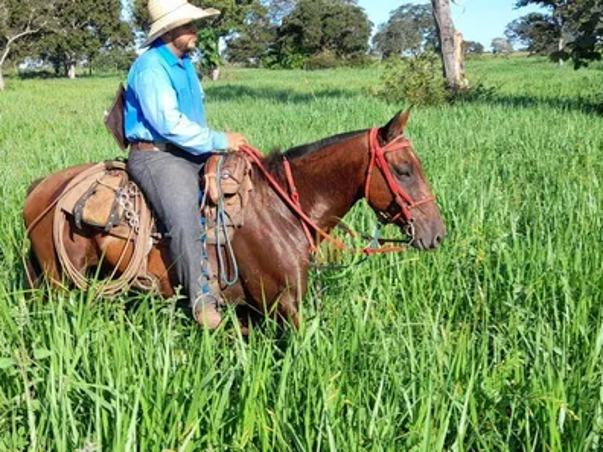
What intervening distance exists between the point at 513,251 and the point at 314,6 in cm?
6840

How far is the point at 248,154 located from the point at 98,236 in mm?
902

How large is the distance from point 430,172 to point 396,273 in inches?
106

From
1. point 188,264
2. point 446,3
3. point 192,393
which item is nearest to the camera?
point 192,393

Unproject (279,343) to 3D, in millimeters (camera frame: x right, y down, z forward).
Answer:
(-113, 601, 3236)

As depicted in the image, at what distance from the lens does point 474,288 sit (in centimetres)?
348

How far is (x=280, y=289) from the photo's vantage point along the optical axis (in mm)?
3085

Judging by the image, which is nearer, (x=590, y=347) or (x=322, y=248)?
(x=590, y=347)

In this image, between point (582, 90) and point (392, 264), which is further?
point (582, 90)

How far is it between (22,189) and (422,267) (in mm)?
3776

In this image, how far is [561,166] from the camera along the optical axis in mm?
6622

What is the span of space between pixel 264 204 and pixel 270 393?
3.55ft

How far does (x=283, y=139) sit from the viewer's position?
854 centimetres

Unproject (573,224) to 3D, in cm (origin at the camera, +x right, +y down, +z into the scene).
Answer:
(184, -1, 429)

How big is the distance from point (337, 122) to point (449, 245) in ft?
21.3

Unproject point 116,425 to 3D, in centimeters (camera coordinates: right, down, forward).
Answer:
(-56, 60, 189)

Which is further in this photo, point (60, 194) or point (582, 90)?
point (582, 90)

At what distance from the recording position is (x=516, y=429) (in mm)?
2250

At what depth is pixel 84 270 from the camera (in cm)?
331

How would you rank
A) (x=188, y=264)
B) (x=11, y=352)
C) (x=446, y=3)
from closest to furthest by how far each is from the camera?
(x=11, y=352)
(x=188, y=264)
(x=446, y=3)

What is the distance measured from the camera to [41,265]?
11.5 ft

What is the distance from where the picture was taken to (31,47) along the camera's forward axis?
53116 mm

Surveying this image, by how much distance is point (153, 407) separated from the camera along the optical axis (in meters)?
2.17
